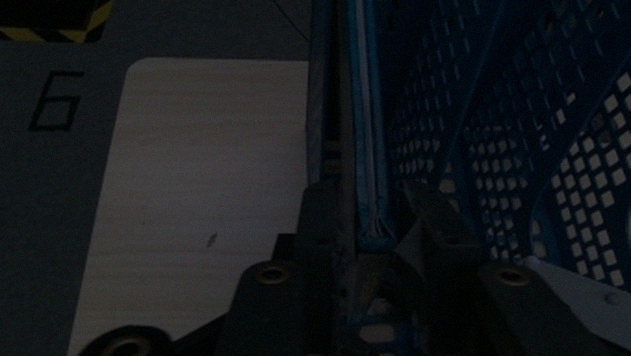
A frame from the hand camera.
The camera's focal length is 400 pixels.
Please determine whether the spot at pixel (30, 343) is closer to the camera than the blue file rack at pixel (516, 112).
No.
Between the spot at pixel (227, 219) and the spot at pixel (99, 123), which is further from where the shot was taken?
The spot at pixel (99, 123).
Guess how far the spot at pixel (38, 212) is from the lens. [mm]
About 1007 millimetres.
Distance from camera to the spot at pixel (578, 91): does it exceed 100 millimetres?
Yes.
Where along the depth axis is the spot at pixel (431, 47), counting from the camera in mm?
About 285 millimetres.
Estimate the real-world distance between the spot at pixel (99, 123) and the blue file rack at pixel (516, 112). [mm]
About 1099 millimetres.
